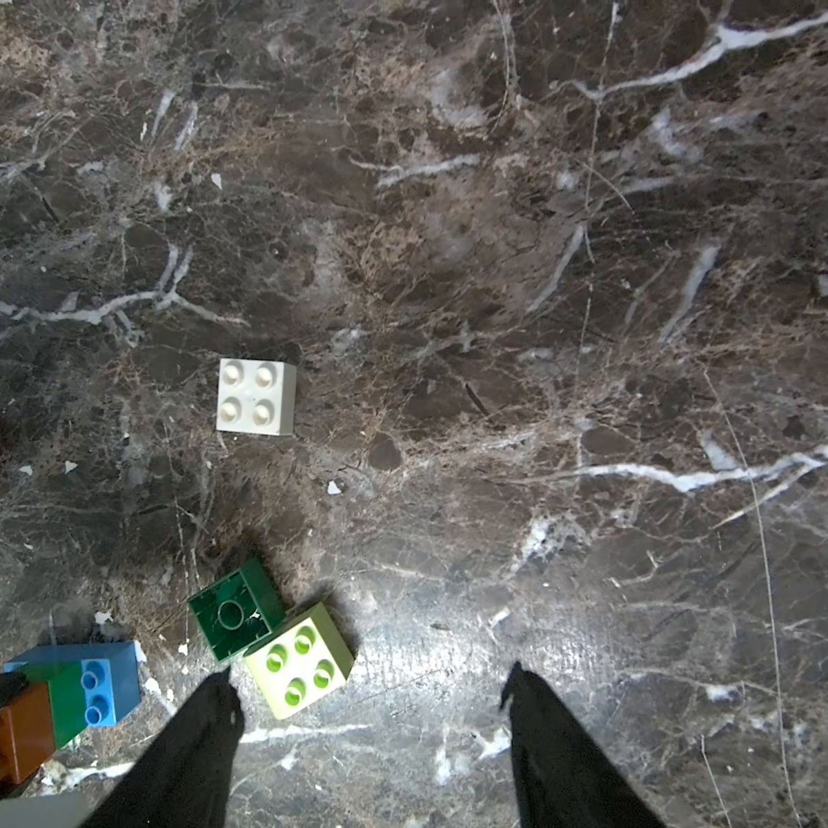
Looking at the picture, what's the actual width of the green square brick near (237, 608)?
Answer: about 0.038 m
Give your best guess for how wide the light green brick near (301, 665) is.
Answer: about 0.045 m
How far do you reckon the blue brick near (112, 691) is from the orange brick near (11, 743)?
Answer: about 0.043 m
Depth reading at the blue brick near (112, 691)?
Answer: about 0.231 m
